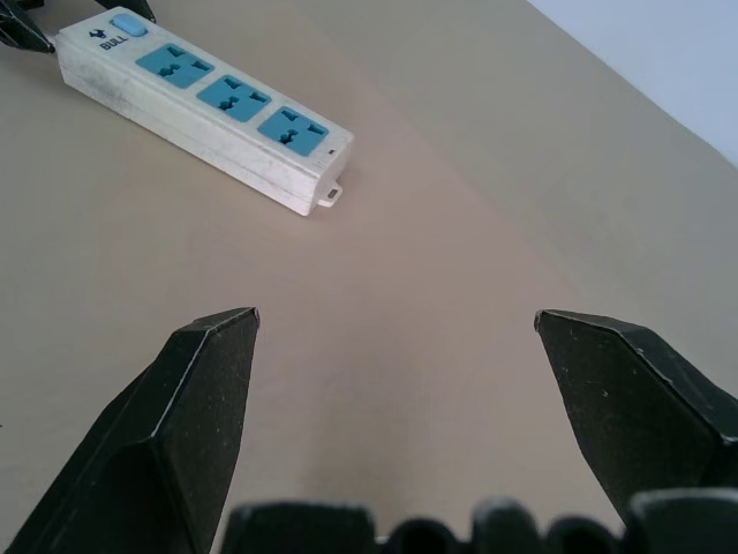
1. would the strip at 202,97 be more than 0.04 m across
yes
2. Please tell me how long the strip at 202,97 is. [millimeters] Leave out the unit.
166
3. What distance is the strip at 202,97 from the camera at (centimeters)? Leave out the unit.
25.4
